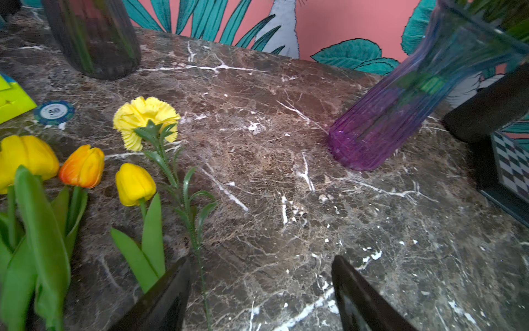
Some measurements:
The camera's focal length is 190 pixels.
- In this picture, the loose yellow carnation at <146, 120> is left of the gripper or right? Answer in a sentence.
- I'm going with left.
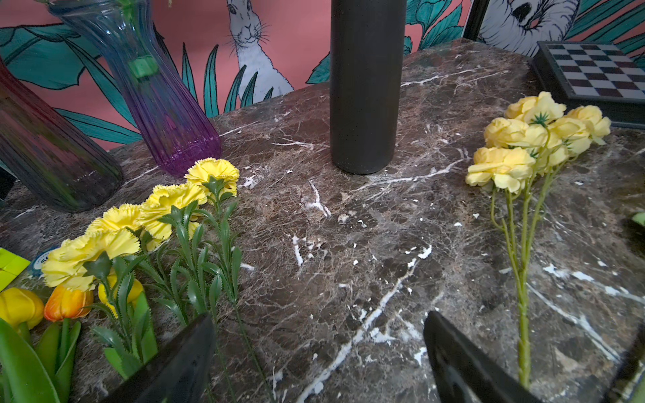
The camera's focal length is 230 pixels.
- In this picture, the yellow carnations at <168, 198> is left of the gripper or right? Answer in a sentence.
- I'm going with left.
